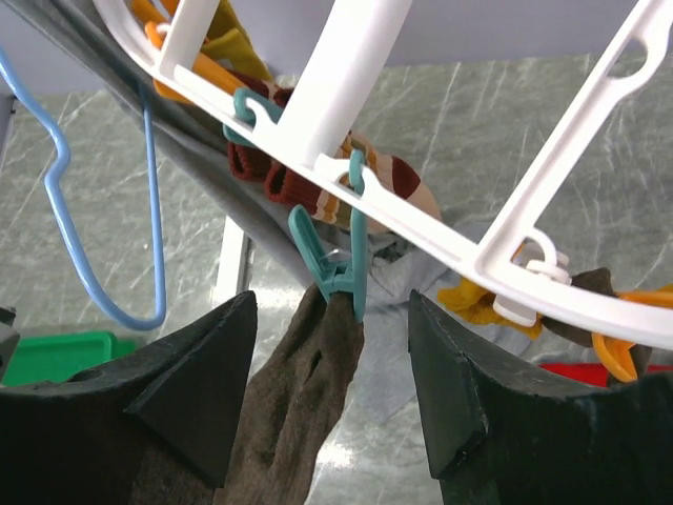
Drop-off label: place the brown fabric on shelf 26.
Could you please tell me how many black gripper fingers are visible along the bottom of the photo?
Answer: Two.
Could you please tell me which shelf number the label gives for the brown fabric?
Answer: The label gives shelf 26.
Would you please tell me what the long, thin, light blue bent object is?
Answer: It looks like part of a light blue clothes hanger.
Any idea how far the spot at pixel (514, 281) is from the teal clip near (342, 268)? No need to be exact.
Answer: 81 mm
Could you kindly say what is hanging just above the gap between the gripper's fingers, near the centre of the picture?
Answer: It is a teal clothes peg holding a dark brown piece of fabric.
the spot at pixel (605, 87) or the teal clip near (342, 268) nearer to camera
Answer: The spot at pixel (605, 87)
